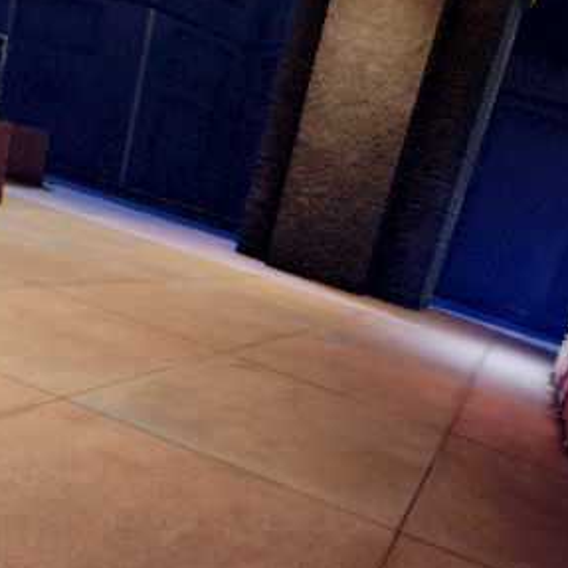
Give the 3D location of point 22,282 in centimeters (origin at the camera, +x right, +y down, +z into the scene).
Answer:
(-177, 4, 469)

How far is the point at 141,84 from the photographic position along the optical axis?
23.5m

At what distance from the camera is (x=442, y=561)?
2085mm

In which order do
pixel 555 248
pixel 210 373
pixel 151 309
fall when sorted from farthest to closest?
pixel 555 248, pixel 151 309, pixel 210 373

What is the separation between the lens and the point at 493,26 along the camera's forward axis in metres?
8.80

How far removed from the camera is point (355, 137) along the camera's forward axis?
29.8 ft

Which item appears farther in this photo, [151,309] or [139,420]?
[151,309]

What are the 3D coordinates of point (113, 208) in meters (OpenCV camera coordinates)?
(-2.90, -1.19, 11.92)

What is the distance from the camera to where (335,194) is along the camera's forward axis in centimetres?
920

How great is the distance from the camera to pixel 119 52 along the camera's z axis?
23707 mm

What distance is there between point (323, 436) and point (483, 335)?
615 centimetres

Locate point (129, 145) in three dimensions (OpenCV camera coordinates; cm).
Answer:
(-514, -450, 2377)

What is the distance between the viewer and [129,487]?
2.13m

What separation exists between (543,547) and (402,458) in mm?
831

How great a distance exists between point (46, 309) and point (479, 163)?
17.8 m

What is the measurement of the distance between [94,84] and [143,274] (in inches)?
774

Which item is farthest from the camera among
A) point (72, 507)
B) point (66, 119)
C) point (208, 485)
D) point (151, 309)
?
point (66, 119)

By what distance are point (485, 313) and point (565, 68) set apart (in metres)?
7.58

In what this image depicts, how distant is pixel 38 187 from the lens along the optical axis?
12.0 meters

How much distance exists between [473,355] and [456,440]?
133 inches

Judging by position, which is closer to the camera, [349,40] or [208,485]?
[208,485]

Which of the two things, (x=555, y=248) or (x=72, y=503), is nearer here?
(x=72, y=503)

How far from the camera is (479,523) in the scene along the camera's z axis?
2.47 m
